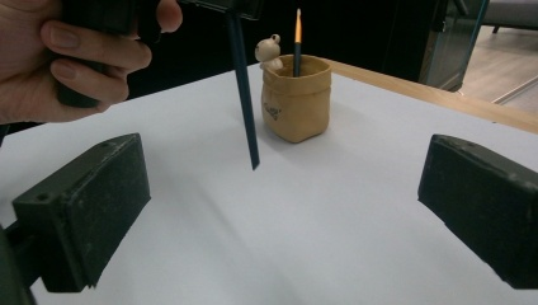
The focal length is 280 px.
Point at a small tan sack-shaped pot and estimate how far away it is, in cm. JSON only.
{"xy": [296, 97], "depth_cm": 27.7}
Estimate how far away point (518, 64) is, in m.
2.26
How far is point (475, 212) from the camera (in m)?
0.07
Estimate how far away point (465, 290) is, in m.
0.16
